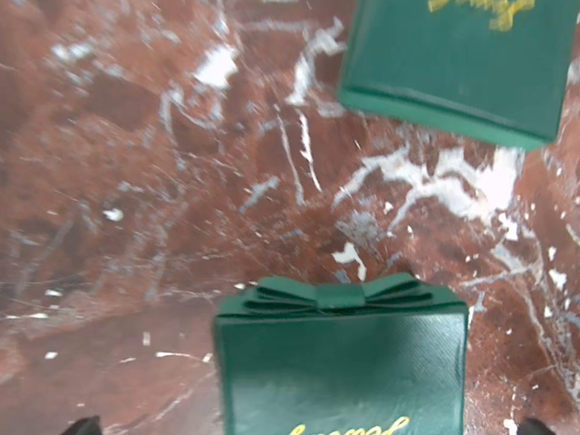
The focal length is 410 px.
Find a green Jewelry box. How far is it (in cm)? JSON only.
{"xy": [340, 362], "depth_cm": 13.4}
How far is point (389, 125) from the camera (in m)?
0.19
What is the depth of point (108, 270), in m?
0.18
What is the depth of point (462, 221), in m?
0.19
